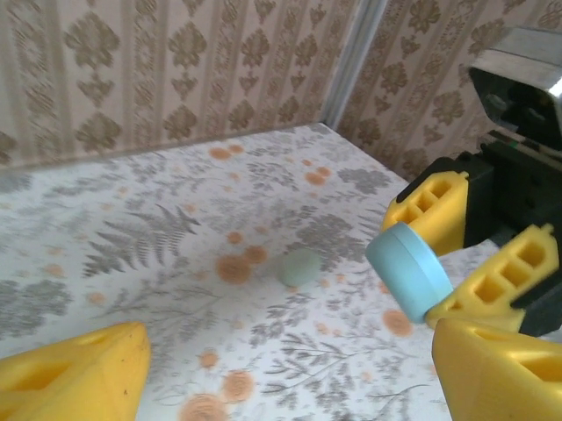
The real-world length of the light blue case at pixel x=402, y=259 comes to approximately 0.04 m.
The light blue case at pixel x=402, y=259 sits 0.15 m from the camera.
